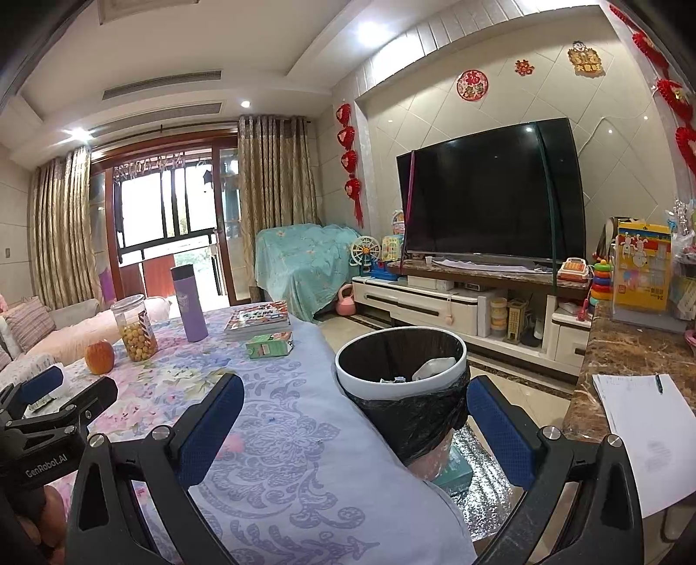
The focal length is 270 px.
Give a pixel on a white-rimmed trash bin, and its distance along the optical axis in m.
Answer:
(370, 389), 0.322 m

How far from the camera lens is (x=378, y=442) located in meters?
0.26

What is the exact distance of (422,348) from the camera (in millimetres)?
477

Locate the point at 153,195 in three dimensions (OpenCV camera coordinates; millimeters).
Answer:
(-2834, -1471, 2793)

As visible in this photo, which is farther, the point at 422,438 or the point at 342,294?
the point at 342,294

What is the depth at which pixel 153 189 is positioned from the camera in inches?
109.12

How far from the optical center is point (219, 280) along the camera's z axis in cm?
348.7

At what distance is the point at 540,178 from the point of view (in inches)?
36.79

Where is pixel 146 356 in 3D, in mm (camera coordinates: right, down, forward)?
(-503, 136, 499)

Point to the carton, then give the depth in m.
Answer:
(270, 343), 0.478 m

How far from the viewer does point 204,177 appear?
2.57m

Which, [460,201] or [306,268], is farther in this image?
[306,268]

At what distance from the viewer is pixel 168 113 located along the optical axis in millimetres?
1529

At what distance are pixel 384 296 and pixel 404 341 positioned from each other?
1.35m

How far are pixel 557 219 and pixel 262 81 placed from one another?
8.139ft

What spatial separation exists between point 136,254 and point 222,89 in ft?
8.36

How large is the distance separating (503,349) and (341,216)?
2036 millimetres

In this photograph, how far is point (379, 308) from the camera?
1.96m

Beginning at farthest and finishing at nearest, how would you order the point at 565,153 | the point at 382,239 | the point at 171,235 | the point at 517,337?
the point at 171,235
the point at 382,239
the point at 517,337
the point at 565,153

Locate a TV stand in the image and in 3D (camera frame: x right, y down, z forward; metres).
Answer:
(435, 304), at (0.449, 0.026, 1.455)
